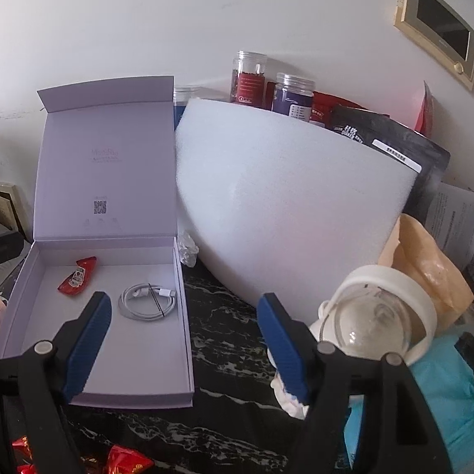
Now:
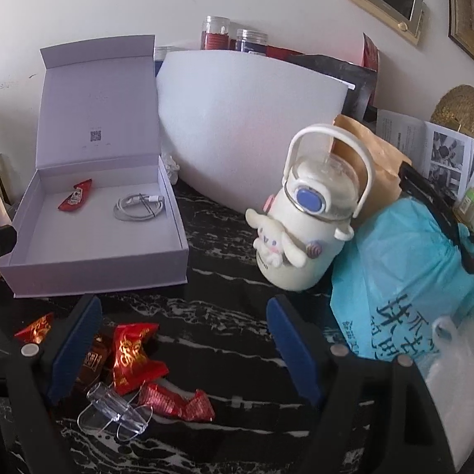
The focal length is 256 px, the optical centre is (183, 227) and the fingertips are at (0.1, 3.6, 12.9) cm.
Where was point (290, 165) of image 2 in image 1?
[334, 305]
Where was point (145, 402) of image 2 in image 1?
out of view
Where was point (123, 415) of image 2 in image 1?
out of view
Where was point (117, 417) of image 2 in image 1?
out of view
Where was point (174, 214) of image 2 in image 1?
[183, 320]
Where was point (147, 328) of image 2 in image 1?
[140, 464]
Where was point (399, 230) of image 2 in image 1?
[437, 390]
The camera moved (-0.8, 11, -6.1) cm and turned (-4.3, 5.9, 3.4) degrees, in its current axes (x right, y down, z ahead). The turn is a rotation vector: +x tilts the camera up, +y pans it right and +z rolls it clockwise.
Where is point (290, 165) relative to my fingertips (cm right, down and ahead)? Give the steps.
Same point in image 1: (334, 305)
Lens distortion: too large to triangulate
Depth ≈ 25.1 cm
Right of the camera ≈ 11.5 cm
Down from the camera ≈ -6.7 cm
From the fingertips = (right, down, depth) − fingertips = (11.5, -6.7, 25.1) − (0.1, 3.6, 12.9) = (11.4, -10.3, 12.2) cm
Would the fingertips close on that exact spot? no
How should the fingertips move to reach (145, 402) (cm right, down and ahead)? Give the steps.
Same point in image 1: out of view, so can't triangulate
Depth ≈ 18.9 cm
Right of the camera ≈ -3.4 cm
Down from the camera ≈ 15.7 cm
From the fingertips = (right, down, depth) − fingertips = (-3.4, 15.7, 18.9) − (0.1, 3.6, 12.9) = (-3.5, 12.1, 6.0) cm
Would the fingertips close on that exact spot? no
